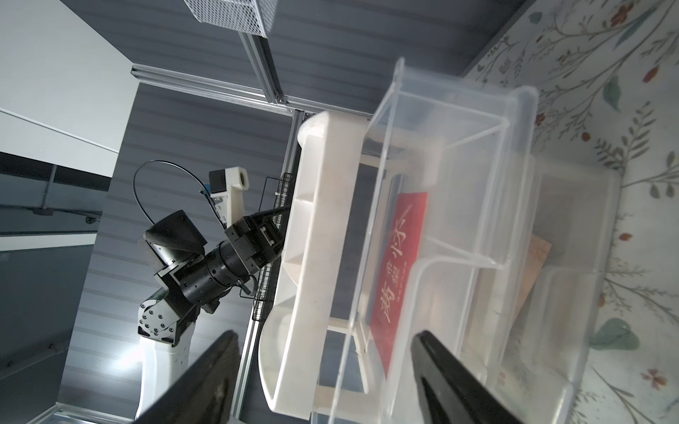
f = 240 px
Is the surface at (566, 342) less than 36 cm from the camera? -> yes
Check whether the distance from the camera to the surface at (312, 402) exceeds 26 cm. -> no
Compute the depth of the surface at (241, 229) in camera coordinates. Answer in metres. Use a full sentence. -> From the viewpoint of this photo, the surface at (241, 229) is 0.308 m away.
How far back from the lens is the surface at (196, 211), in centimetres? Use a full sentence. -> Along the camera's viewing axis, the surface at (196, 211) is 74.2 cm out.
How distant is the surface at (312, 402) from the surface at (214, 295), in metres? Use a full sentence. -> As the crow flies, the surface at (214, 295) to the surface at (312, 402) is 0.214 m.
